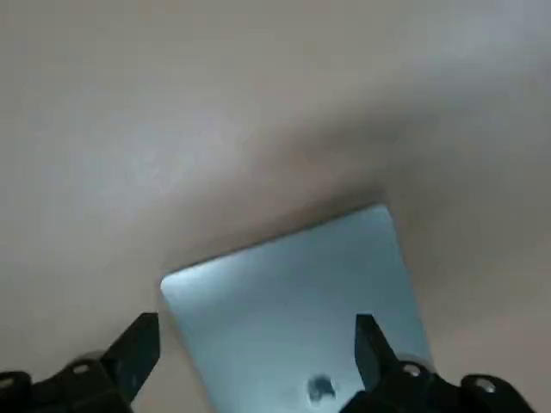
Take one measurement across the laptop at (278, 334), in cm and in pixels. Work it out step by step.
True size ≈ 21.5 cm
Edge pixels: (194, 362), (412, 290)
Size in pixels = sqrt((412 - 194)^2 + (362 - 290)^2) = 230 px
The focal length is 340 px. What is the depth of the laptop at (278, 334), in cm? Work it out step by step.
Distance from the camera = focal length * true size / size in pixels = 340 * 21.5 / 230 = 31.8 cm
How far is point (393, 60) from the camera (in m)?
0.276
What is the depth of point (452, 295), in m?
0.314
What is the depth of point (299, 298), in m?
0.305
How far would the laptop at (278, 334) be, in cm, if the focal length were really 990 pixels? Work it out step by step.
Distance from the camera = focal length * true size / size in pixels = 990 * 21.5 / 230 = 92.5 cm
